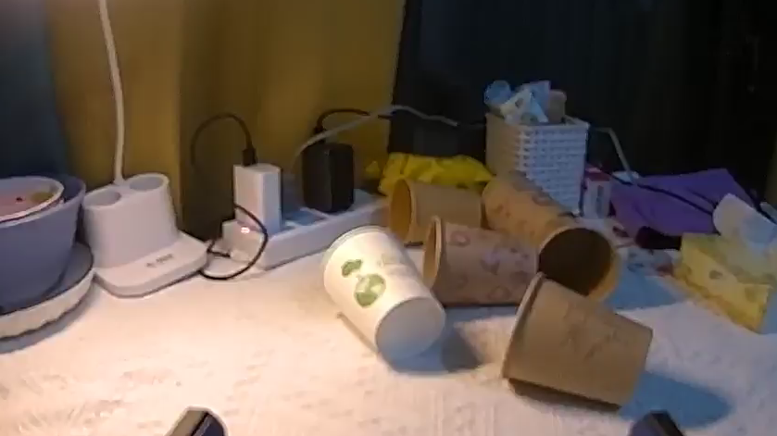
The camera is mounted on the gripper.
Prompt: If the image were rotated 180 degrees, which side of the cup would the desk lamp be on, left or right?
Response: Right

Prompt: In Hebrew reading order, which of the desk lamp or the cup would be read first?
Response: The cup

